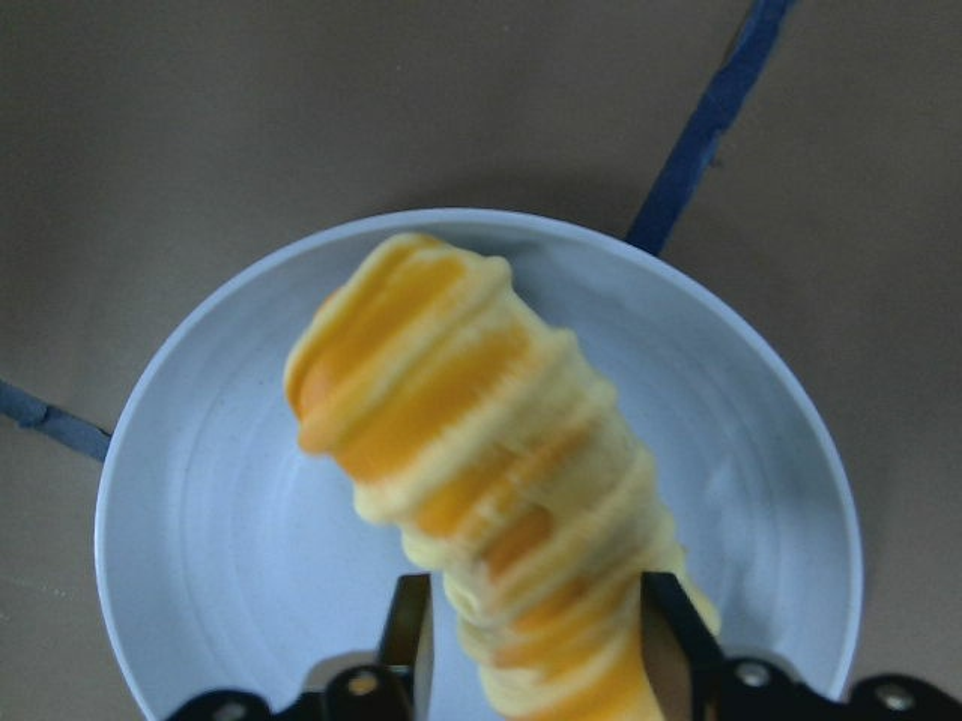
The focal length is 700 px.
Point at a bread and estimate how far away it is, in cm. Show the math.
Location: (478, 436)
Endpoints: (353, 276), (644, 670)
Size in pixels = sqrt((644 - 353)^2 + (670 - 276)^2) = 490 px
Actual size: about 10.9 cm
Distance from the camera = focal length * actual size / size in pixels = 700 * 10.9 / 490 = 15.6 cm
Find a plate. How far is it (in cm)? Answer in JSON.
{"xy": [242, 574], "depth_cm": 20.6}
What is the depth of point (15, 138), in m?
0.196
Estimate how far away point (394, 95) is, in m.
0.185
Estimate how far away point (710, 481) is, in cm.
18.9
